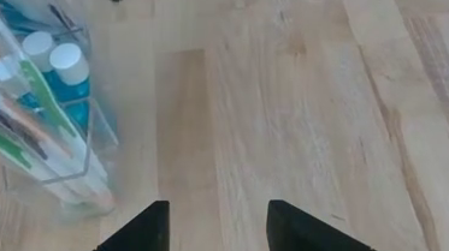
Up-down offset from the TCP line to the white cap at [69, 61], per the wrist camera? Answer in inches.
0.7 in up
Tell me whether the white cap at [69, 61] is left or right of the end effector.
left
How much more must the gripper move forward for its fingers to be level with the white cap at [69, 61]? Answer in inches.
about 6.7 in
